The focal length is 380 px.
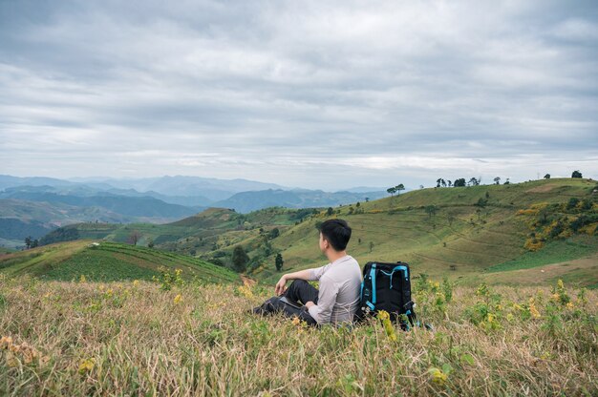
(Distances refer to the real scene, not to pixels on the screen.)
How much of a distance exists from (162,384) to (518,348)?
361 cm

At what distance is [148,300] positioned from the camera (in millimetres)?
8469

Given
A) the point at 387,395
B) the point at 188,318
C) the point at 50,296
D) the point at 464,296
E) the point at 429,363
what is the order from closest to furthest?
the point at 387,395, the point at 429,363, the point at 188,318, the point at 50,296, the point at 464,296

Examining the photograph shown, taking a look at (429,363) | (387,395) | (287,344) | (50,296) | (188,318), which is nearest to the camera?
(387,395)

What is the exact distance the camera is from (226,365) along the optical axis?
3402mm

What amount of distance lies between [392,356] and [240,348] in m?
1.61

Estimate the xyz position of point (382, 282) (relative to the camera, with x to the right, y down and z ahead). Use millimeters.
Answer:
(1409, 1425, 6480)

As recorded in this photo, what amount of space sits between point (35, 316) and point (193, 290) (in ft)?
18.1

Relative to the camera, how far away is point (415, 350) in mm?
4156

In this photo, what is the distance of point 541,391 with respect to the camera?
2.99 m

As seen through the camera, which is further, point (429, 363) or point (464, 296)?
point (464, 296)

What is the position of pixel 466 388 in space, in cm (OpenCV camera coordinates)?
(136, 155, 313)

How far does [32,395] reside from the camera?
2.83m

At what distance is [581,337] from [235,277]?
64.2 m

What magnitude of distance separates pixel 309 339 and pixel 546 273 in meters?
55.5

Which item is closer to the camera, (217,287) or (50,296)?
(50,296)

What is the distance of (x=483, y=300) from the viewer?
10.6 meters

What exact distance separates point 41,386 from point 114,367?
1.75ft

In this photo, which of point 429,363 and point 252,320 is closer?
point 429,363

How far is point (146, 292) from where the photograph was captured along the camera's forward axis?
32.8ft

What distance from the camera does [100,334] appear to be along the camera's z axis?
4.86m

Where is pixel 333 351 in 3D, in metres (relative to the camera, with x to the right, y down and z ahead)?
(0.39, 1.73, 4.34)

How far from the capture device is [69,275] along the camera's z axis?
46094mm
